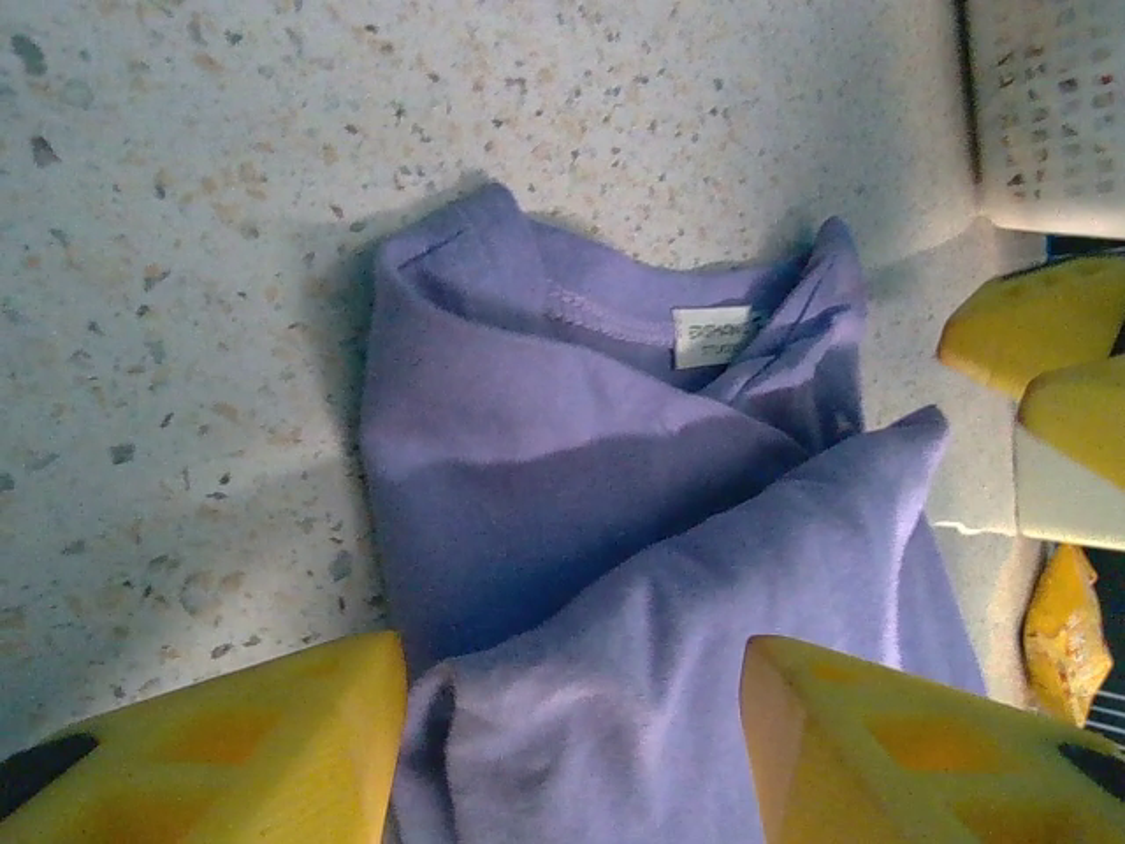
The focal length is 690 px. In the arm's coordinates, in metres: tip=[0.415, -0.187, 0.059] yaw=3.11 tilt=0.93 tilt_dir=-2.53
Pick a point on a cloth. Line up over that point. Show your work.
Cloth: pixel (600, 514)
Spot straight below the gripper: (496, 648)
Error right in the picture ≈ 0.041 m
Error up in the picture ≈ 0.016 m
Picture right, in the arm's axes = (cos(yaw), sin(yaw)) = (cos(3.11), sin(3.11)) = (-1.000, 0.032)
Picture up, in the arm's axes = (-sin(yaw), cos(yaw)) = (-0.032, -1.000)
Move = error right * picture right + error up * picture up = 0.041 * (-1.000, 0.032) + 0.016 * (-0.032, -1.000) = (-0.042, -0.015) m
Goal = tip + move = (0.415, -0.187) + (-0.042, -0.015) = (0.373, -0.202) m
Distance to move = sqrt((-0.042)^2 + (-0.015)^2) = 0.045 m
Lined up already (within 0.02 m)? 0.045 >= 0.02, so no
